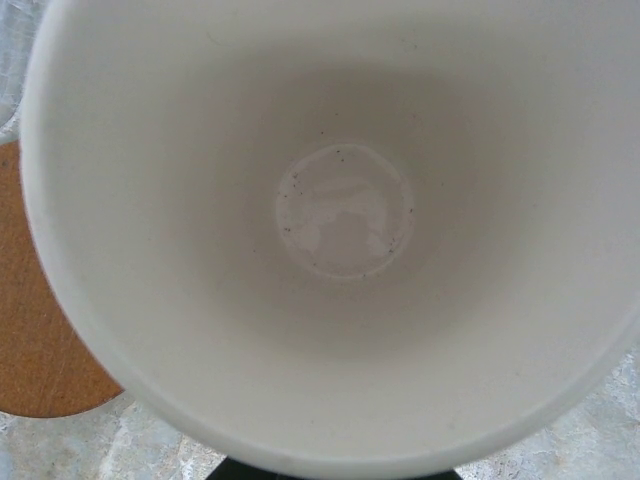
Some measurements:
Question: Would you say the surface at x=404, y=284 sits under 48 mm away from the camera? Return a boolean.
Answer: false

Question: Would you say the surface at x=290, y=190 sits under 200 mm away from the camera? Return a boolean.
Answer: true

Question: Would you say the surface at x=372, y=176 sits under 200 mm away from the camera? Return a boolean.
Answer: true

